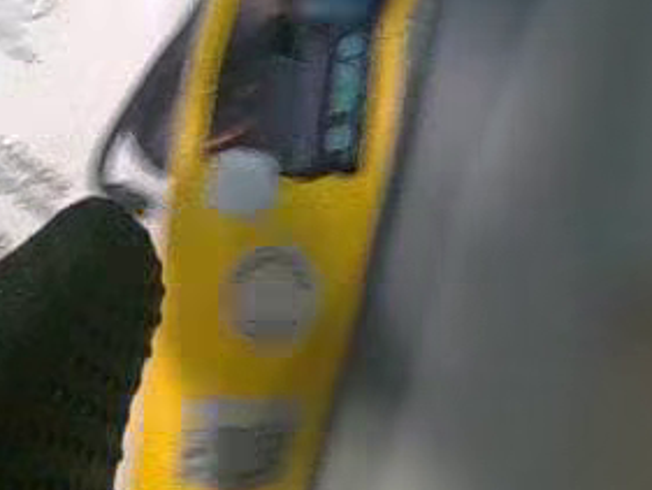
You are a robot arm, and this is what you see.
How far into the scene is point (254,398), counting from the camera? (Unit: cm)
14.1
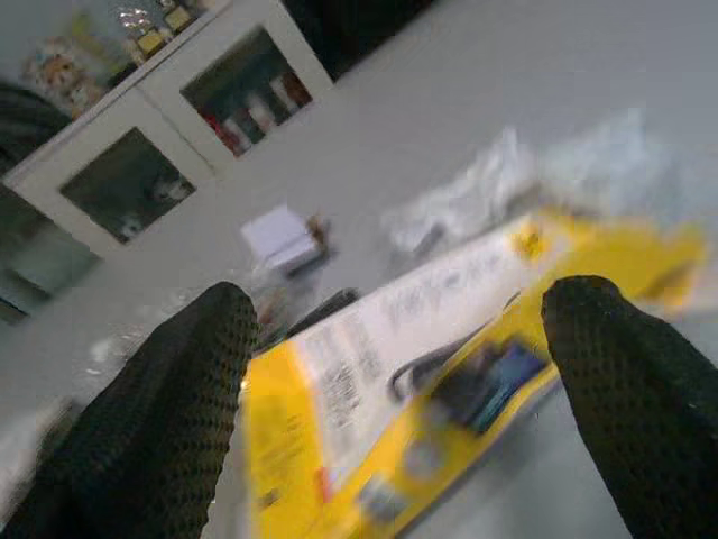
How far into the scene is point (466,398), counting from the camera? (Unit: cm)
17.1
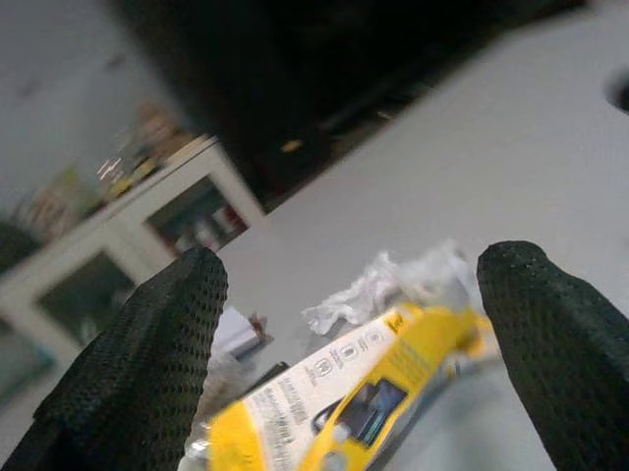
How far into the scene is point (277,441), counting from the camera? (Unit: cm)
27.8
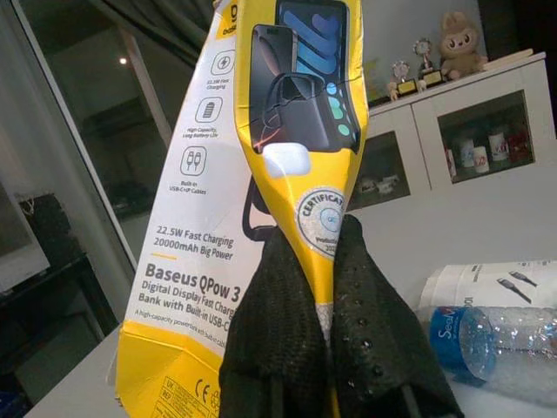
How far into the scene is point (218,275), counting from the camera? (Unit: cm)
13.3
